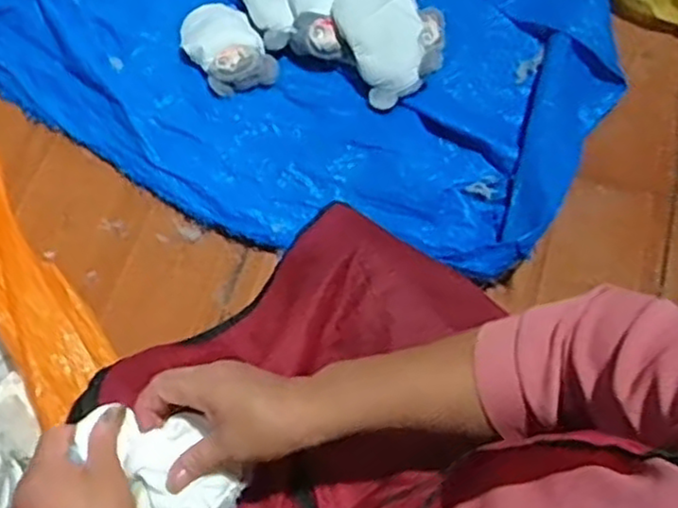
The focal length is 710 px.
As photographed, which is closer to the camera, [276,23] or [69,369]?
[69,369]

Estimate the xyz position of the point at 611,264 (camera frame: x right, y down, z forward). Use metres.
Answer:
(0.433, 0.018, 1.177)

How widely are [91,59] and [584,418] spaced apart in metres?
0.990

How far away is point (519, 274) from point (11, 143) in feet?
2.722

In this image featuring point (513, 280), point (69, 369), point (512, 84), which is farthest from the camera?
point (512, 84)

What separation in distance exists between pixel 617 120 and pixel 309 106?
20.31 inches

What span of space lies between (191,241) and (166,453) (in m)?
0.586

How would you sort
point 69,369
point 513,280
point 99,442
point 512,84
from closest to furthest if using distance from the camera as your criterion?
point 99,442 < point 69,369 < point 513,280 < point 512,84

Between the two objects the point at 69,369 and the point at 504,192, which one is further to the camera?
the point at 504,192

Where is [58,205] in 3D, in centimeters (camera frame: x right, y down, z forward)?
(-44.2, -7.7, 109.1)

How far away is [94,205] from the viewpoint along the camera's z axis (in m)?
1.088

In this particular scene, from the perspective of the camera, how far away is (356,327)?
0.660m

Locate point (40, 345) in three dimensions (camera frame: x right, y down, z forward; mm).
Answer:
(-364, 111, 842)

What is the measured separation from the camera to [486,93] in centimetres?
120.4

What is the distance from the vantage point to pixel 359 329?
2.160ft

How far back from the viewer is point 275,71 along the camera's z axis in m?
1.188

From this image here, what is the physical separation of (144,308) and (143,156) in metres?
0.245

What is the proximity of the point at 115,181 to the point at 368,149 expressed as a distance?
1.323ft

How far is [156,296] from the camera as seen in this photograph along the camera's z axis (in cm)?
104.9

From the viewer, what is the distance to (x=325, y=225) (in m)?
0.737

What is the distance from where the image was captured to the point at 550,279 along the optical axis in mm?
1087

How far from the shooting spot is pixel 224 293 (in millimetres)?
1059

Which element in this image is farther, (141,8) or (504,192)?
(141,8)
